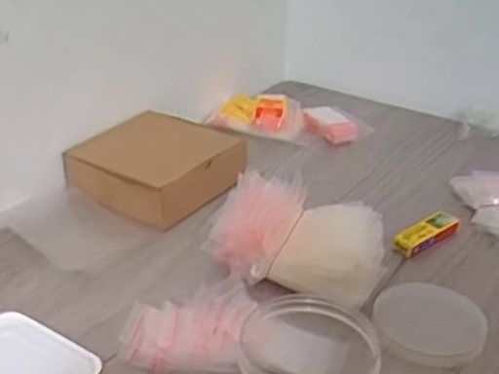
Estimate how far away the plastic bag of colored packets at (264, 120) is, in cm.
100.3
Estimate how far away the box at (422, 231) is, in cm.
73.3
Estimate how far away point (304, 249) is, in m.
0.66
